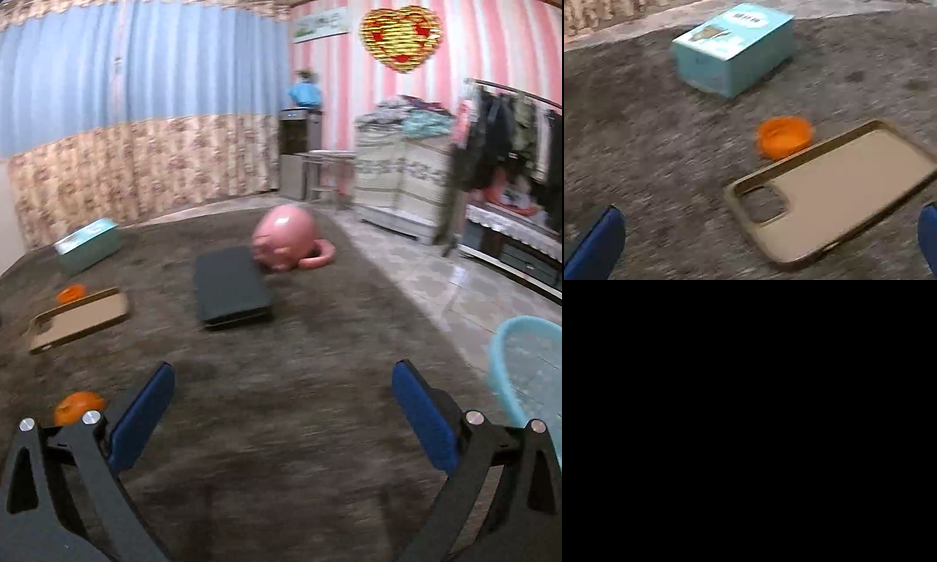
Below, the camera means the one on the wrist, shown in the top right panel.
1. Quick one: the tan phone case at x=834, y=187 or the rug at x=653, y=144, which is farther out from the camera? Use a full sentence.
Between the rug at x=653, y=144 and the tan phone case at x=834, y=187, the more distant from the lens is the rug.
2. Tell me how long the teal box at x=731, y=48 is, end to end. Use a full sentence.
Based on the photo, the length of the teal box at x=731, y=48 is estimated at 13 centimetres.
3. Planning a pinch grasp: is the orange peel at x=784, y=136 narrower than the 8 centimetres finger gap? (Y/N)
Y
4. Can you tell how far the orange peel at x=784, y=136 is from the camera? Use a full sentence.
The orange peel at x=784, y=136 appears at a camera distance of 27 centimetres.
